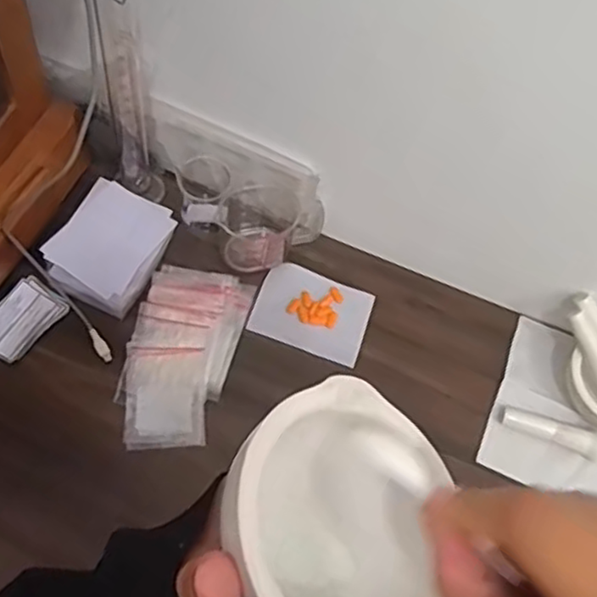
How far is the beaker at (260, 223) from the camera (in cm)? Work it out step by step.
Edge pixels: (260, 184), (260, 273)
True span ~ 9.0 cm
Apparent span = 273 - 184 = 89 px
Focal length ~ 680 px
Distance from the camera = focal length * true span / apparent span = 680 * 9.0 / 89 = 68.8 cm
